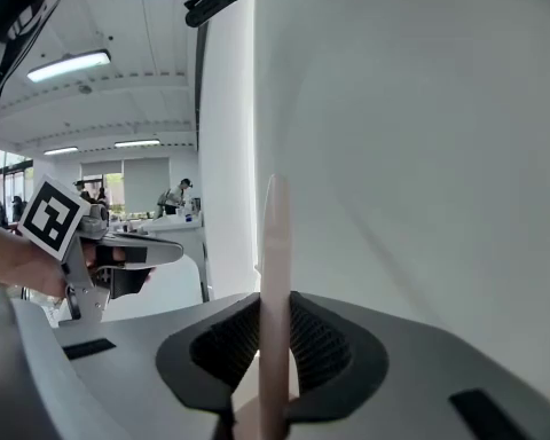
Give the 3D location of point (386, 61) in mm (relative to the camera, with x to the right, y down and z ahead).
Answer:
(116, -160, 118)

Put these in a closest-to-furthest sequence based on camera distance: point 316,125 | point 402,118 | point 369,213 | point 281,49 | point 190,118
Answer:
point 402,118
point 369,213
point 316,125
point 281,49
point 190,118

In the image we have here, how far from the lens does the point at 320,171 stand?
0.251 m

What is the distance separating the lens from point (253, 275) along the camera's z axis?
0.655 m

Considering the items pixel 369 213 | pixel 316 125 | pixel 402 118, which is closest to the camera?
pixel 402 118

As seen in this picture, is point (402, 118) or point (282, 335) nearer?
point (282, 335)

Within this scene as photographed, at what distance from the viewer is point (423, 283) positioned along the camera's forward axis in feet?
0.417

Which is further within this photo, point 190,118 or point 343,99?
point 190,118

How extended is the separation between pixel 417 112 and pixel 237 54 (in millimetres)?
720

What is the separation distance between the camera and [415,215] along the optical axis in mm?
132

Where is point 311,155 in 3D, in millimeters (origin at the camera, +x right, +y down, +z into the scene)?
(59, -105, 267)

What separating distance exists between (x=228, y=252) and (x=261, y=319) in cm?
53.3

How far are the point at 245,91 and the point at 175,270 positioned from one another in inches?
38.67

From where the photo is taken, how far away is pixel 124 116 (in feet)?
8.531

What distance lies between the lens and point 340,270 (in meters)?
0.232

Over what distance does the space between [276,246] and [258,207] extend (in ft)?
1.449

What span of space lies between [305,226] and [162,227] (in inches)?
57.22

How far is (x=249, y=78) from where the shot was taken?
0.523 m

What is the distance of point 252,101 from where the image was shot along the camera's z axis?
21.17 inches

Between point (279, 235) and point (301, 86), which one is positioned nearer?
point (279, 235)

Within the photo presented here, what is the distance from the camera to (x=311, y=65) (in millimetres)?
225

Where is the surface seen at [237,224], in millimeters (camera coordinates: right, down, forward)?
(-131, 15, 602)

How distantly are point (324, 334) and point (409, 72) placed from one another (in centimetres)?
21.3
